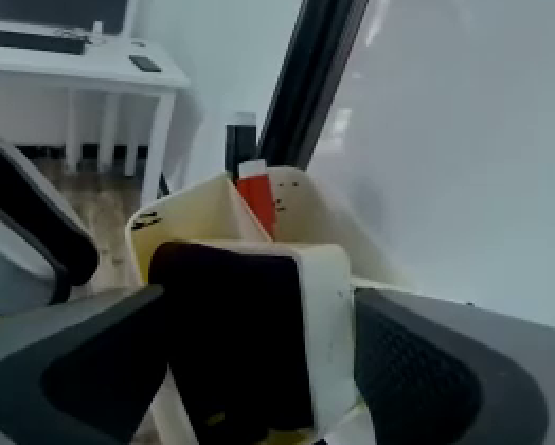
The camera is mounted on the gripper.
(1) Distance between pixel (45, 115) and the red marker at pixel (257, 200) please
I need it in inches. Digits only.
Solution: 67.9
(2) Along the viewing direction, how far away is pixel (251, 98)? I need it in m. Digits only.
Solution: 0.876
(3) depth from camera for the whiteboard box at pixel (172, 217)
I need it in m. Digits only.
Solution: 0.155
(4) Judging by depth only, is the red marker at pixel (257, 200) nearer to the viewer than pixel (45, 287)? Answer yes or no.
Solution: no
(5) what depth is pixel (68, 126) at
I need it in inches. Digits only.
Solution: 55.0
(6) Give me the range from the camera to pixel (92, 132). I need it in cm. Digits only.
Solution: 148.4
